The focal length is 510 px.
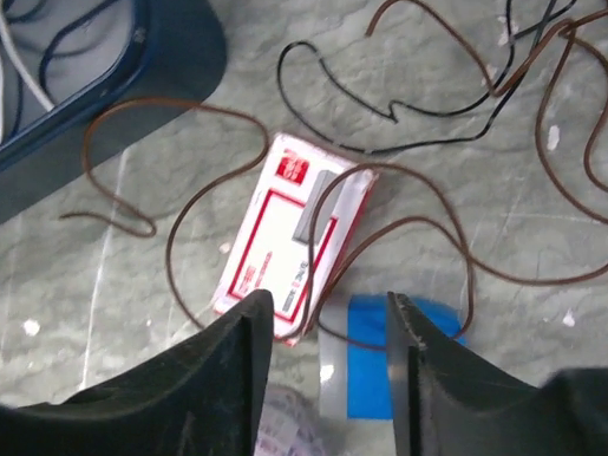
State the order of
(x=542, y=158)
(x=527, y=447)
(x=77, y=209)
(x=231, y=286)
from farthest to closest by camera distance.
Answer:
(x=77, y=209), (x=231, y=286), (x=542, y=158), (x=527, y=447)

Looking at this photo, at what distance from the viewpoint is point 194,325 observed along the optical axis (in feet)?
0.706

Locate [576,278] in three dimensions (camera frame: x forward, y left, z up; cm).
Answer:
(17.9, -10.0, -1.8)

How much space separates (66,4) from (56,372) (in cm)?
15.3

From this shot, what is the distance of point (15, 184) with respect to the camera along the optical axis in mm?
182

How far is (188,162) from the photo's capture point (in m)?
0.205

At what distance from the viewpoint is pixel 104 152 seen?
20.1cm

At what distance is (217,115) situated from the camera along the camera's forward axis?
7.85 inches

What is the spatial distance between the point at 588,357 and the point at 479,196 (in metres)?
0.074

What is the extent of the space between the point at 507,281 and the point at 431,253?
3.0 cm

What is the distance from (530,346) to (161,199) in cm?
15.5

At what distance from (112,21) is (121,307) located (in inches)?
4.45

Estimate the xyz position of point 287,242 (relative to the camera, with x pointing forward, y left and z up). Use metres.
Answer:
(0.184, 0.006, -0.005)

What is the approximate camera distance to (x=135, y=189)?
0.211m

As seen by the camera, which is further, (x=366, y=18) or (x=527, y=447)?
(x=366, y=18)

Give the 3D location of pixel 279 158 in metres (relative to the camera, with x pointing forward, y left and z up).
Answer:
(0.181, 0.008, 0.024)

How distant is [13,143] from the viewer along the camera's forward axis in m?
0.150

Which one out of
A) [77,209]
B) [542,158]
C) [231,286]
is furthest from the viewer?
[77,209]

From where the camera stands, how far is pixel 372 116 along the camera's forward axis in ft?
0.612

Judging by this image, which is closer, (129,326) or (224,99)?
(224,99)

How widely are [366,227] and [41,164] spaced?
4.42 inches

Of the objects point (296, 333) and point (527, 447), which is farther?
point (296, 333)

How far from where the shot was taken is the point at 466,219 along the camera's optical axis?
18.5 cm
